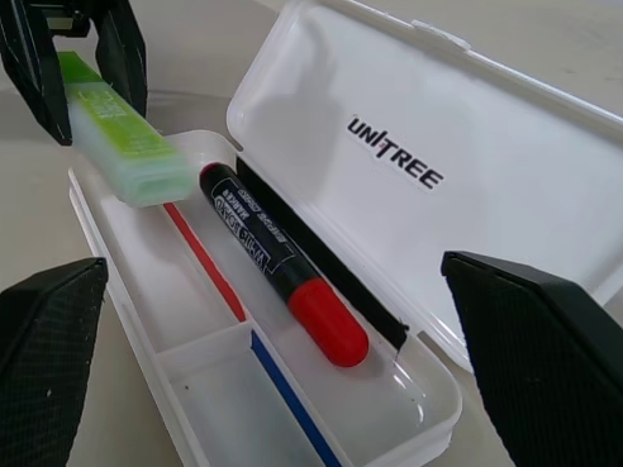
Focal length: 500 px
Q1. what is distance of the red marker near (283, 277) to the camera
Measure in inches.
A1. It's roughly 6.0 inches from the lens.

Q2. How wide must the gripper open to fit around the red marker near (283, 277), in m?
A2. It measures about 0.013 meters.

